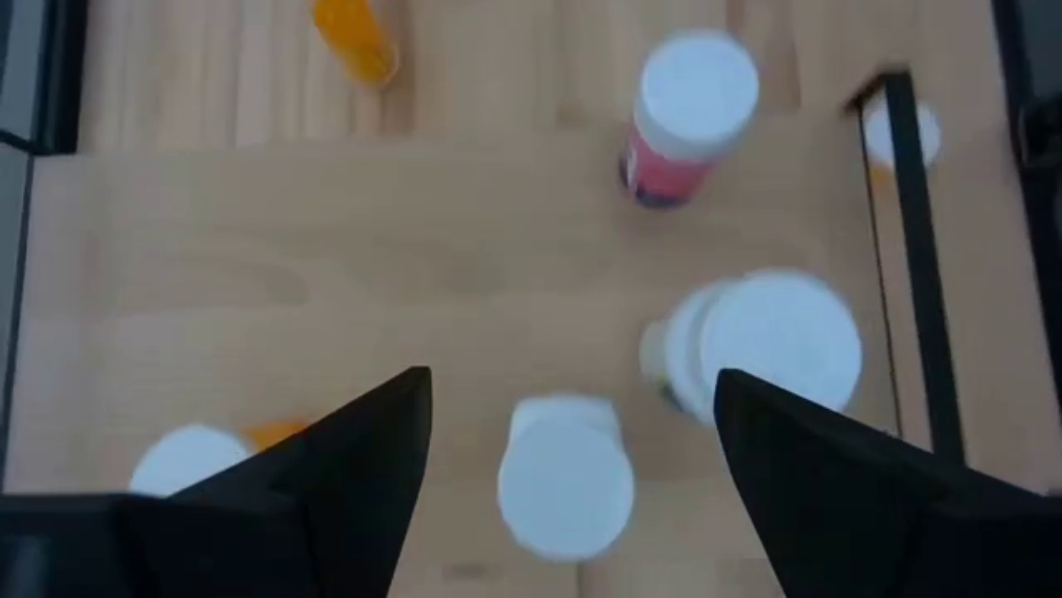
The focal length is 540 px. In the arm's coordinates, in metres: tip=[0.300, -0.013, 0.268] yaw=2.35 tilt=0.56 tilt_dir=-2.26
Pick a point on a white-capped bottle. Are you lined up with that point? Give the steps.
White-capped bottle: pixel (566, 482)
Where the gripper would land: (580, 404)
Offset right in the picture: about -0.005 m
Offset up in the picture: about -0.022 m
Picture right, in the arm's axes = (cos(yaw), sin(yaw)) = (cos(2.35), sin(2.35)) = (-0.703, 0.711)
Picture up, in the arm's axes = (-sin(yaw), cos(yaw)) = (-0.711, -0.703)
Move = offset right * picture right + offset up * picture up = -0.005 * (-0.703, 0.711) + (-0.022) * (-0.711, -0.703) = (0.019, 0.012) m
Target = tip + move = (0.300, -0.013) + (0.019, 0.012) = (0.319, -0.001) m
Distance to move = sqrt(0.019^2 + 0.012^2) = 0.022 m
Lined up (within 0.02 m)? 0.022 >= 0.02, so no
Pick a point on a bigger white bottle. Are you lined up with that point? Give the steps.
Bigger white bottle: pixel (755, 341)
Where the gripper would land: (580, 404)
Offset right in the picture: about 0.047 m
Offset up in the picture: about 0.015 m
Picture right, in the arm's axes = (cos(yaw), sin(yaw)) = (cos(2.35), sin(2.35)) = (-0.703, 0.711)
Picture up, in the arm's axes = (-sin(yaw), cos(yaw)) = (-0.711, -0.703)
Move = offset right * picture right + offset up * picture up = 0.047 * (-0.703, 0.711) + 0.015 * (-0.711, -0.703) = (-0.044, 0.023) m
Target = tip + move = (0.300, -0.013) + (-0.044, 0.023) = (0.256, 0.010) m
Distance to move = sqrt((-0.044)^2 + 0.023^2) = 0.050 m
Lined up (within 0.02 m)? 0.050 >= 0.02, so no
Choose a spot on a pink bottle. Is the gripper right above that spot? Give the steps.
Pink bottle: pixel (689, 108)
Where the gripper would land: (580, 404)
Offset right in the picture: about 0.038 m
Offset up in the picture: about 0.095 m
Picture right, in the arm's axes = (cos(yaw), sin(yaw)) = (cos(2.35), sin(2.35)) = (-0.703, 0.711)
Picture up, in the arm's axes = (-sin(yaw), cos(yaw)) = (-0.711, -0.703)
Move = offset right * picture right + offset up * picture up = 0.038 * (-0.703, 0.711) + 0.095 * (-0.711, -0.703) = (-0.094, -0.040) m
Target = tip + move = (0.300, -0.013) + (-0.094, -0.040) = (0.206, -0.053) m
Distance to move = sqrt((-0.094)^2 + (-0.040)^2) = 0.102 m
Lined up (within 0.02 m)? 0.102 >= 0.02, so no
